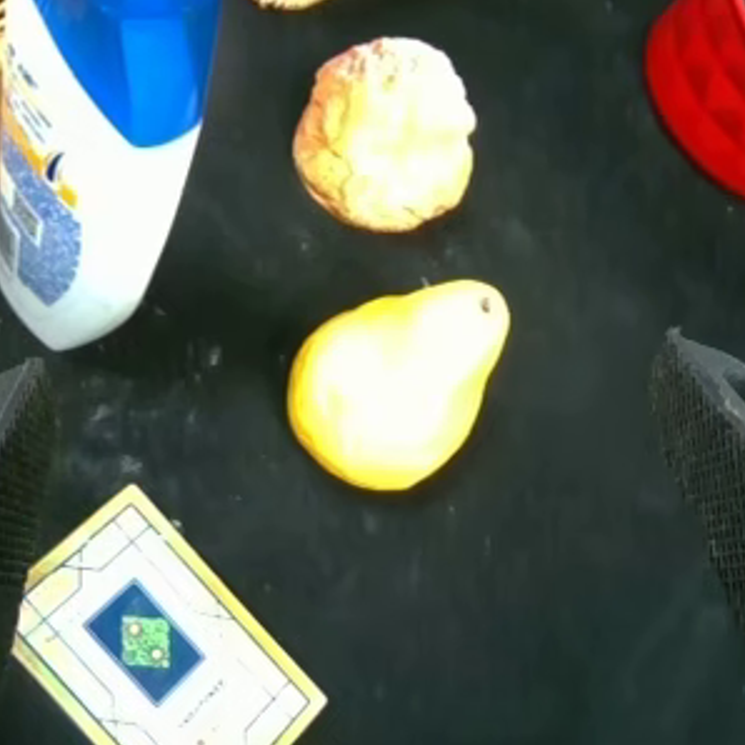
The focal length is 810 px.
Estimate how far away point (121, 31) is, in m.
0.154
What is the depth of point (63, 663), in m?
0.242
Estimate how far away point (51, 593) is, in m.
0.247
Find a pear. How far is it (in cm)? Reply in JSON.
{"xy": [393, 366], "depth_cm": 27.0}
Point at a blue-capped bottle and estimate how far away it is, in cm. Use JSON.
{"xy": [111, 13], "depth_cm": 15.2}
